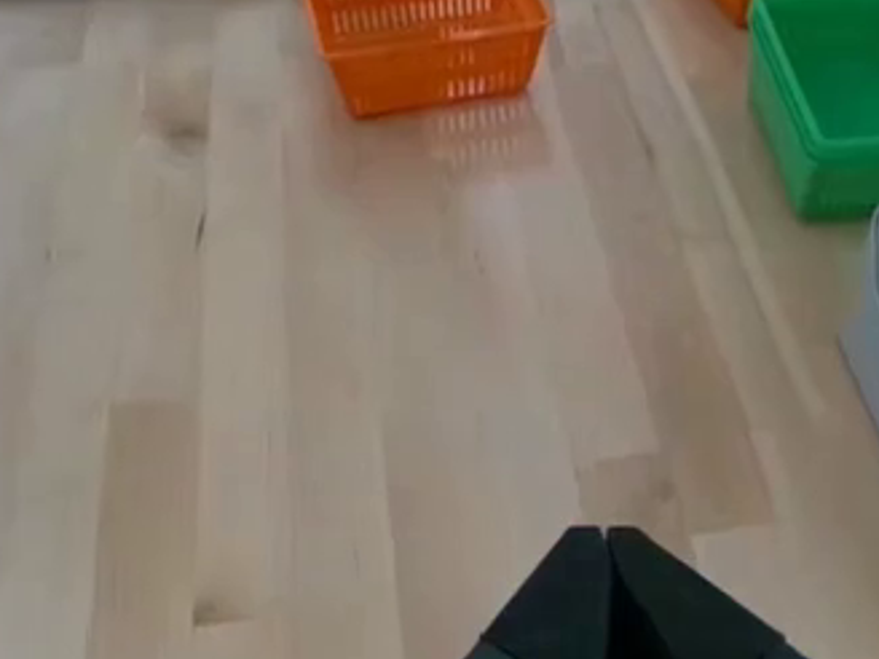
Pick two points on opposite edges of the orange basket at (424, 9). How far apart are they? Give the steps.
Real size: about 16.1 cm
Edges: (317, 41), (542, 5)
Size in pixels = sqrt((542 - 317)^2 + (41 - 5)^2) = 228 px
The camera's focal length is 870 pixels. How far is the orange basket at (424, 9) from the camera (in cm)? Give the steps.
Depth = focal length * real size / size in pixels = 870 * 16.1 / 228 = 61.4 cm
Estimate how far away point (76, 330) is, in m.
0.488
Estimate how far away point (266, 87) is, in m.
0.615
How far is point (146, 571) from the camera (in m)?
0.408
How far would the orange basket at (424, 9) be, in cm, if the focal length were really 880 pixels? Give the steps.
Depth = focal length * real size / size in pixels = 880 * 16.1 / 228 = 62.1 cm
